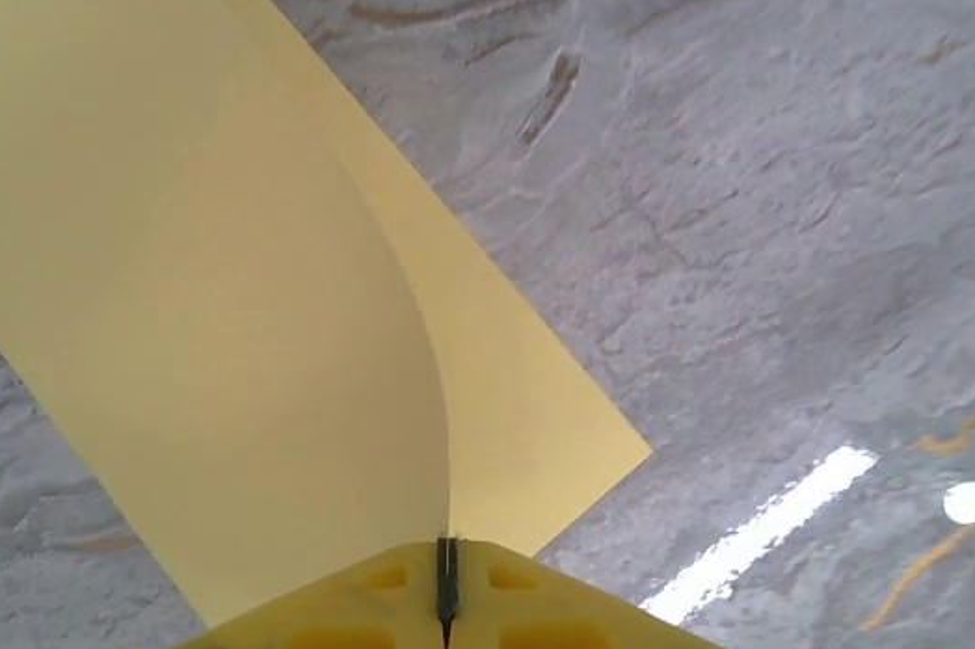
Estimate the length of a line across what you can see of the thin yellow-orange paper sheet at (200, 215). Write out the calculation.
Real size ≈ 9.4 cm
Opposite edges: (18, 370), (345, 94)
Apparent size = √((345 − 18)² + (370 − 94)²) = 428 px
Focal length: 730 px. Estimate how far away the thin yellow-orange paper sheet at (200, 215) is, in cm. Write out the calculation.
Depth = focal length × real size / apparent size = 730 × 9.4 / 428 = 16.0 cm
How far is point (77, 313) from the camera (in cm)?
15.6
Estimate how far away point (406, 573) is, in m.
0.080
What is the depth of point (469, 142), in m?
0.164
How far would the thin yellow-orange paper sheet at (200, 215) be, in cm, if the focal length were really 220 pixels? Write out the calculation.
Depth = focal length × real size / apparent size = 220 × 9.4 / 428 = 4.8 cm
